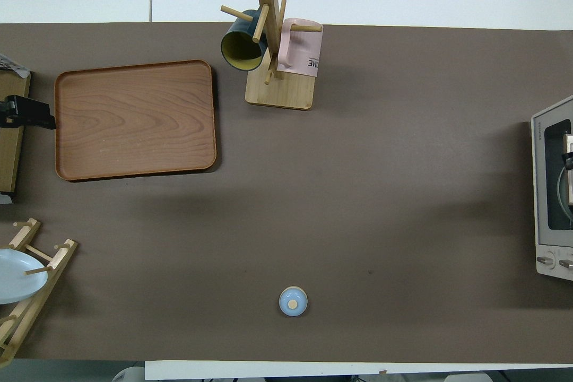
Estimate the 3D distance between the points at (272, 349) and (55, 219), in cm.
58.5
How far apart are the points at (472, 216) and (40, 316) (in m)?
1.011
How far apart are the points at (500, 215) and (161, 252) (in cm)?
79.2
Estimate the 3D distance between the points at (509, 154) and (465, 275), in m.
0.305
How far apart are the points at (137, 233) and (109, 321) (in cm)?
20.4
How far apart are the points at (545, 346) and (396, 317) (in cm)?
34.1
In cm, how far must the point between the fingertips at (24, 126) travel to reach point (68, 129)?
31.0
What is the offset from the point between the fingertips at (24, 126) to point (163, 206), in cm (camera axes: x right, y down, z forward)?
11.2, 13.8, 27.2
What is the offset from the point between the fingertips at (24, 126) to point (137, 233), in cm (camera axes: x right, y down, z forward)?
5.4, 19.9, 26.6
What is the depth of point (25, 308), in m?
0.777
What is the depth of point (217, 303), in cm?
83.1
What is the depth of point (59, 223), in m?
0.842
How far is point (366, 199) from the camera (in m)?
0.850
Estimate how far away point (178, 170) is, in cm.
84.9
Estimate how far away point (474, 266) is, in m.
0.841
